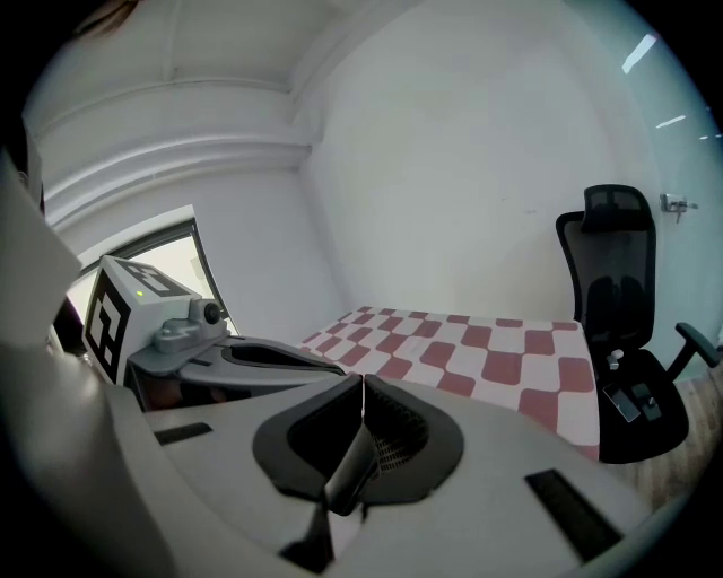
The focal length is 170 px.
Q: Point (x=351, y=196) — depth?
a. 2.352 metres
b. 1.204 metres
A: b
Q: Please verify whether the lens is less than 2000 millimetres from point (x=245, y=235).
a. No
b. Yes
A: b
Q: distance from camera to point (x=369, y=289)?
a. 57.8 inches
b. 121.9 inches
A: a
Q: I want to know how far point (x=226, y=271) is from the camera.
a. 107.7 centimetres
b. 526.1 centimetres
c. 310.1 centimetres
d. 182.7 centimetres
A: a
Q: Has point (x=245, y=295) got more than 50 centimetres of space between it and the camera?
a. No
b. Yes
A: b
